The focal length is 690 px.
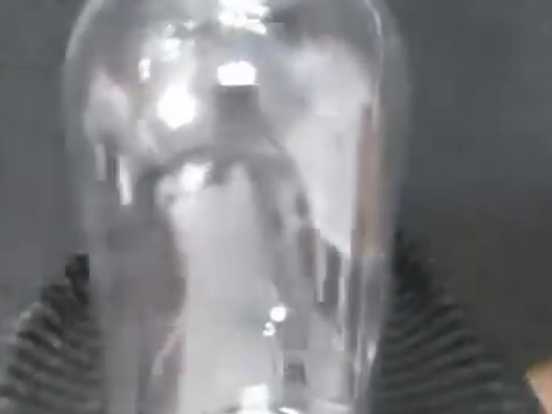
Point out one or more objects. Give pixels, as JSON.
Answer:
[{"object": "clear bottle", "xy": [235, 79]}]

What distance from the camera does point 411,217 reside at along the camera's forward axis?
0.136 m

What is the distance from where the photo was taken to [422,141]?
0.126 metres

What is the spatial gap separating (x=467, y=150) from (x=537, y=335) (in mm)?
48

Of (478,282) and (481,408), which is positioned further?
(478,282)

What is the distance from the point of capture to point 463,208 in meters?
0.135

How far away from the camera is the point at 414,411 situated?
3.64 inches

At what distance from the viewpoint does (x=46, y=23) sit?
0.380 ft

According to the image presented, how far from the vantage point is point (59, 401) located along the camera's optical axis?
9.2 centimetres

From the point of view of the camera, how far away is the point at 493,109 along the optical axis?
0.123m

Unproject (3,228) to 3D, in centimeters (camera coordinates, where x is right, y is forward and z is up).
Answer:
(-5.4, 13.8, -0.4)

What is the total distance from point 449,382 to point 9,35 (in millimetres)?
90

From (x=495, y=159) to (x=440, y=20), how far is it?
3.0cm

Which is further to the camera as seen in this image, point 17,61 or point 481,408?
point 17,61

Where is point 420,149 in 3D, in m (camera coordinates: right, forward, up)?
(0.027, 0.127, 0.011)

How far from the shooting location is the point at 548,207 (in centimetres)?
13.5
